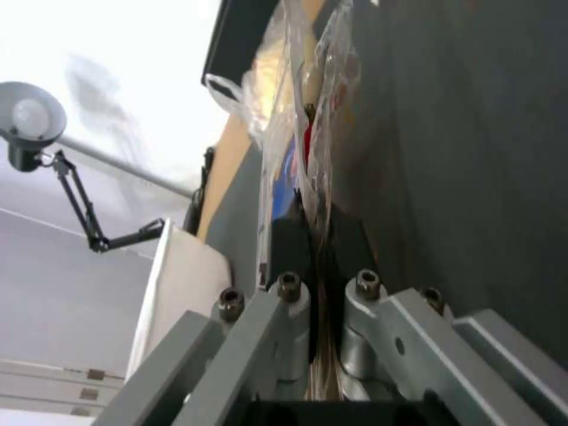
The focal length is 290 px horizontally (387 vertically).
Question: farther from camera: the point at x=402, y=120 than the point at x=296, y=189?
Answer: yes

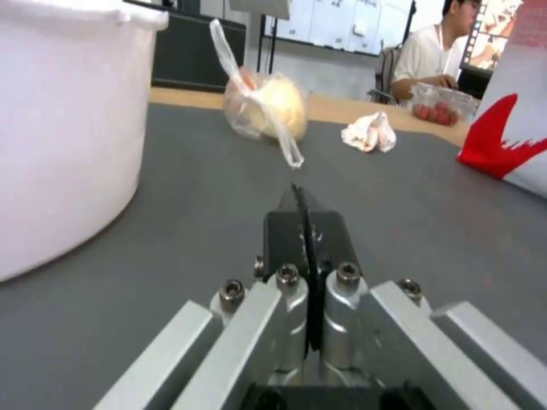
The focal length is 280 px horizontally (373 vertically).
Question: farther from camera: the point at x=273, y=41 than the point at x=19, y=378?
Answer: yes

